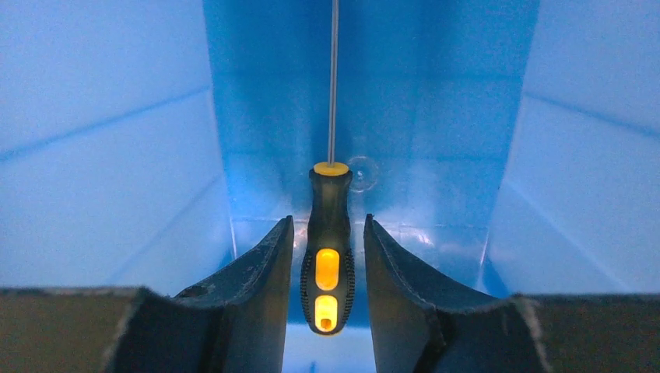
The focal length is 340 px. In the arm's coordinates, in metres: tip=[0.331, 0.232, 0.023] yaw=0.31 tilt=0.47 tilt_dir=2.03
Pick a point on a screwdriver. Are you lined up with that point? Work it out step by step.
Screwdriver: at (328, 256)
Going straight down, the gripper lands at: (329, 224)
Error right in the picture ≈ 0.000 m
Error up in the picture ≈ -0.012 m
Picture right, in the arm's axes = (cos(yaw), sin(yaw)) = (cos(0.31), sin(0.31)) = (0.952, 0.305)
Picture up, in the arm's axes = (-sin(yaw), cos(yaw)) = (-0.305, 0.952)
Move = error right · picture right + error up · picture up = 0.000 · (0.952, 0.305) + (-0.012) · (-0.305, 0.952) = (0.004, -0.011) m
New position = tip + move = (0.331, 0.232) + (0.004, -0.011) = (0.335, 0.221) m
Distance to move = √(0.004² + (-0.011)²) = 0.012 m
Lined up (within 0.02 m)? 0.012 < 0.02, so yes
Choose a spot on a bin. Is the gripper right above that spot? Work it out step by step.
Bin: at (101, 155)
Going straight down, the gripper lands at: (329, 224)
Error right in the picture ≈ -0.059 m
Error up in the picture ≈ 0.047 m
Picture right, in the arm's axes = (cos(yaw), sin(yaw)) = (cos(0.31), sin(0.31)) = (0.952, 0.305)
Picture up, in the arm's axes = (-sin(yaw), cos(yaw)) = (-0.305, 0.952)
Move = error right · picture right + error up · picture up = -0.059 · (0.952, 0.305) + 0.047 · (-0.305, 0.952) = (-0.071, 0.027) m
New position = tip + move = (0.331, 0.232) + (-0.071, 0.027) = (0.260, 0.259) m
Distance to move = √((-0.071)² + 0.027²) = 0.076 m
Lined up (within 0.02 m)? 0.076 ≥ 0.02, so no
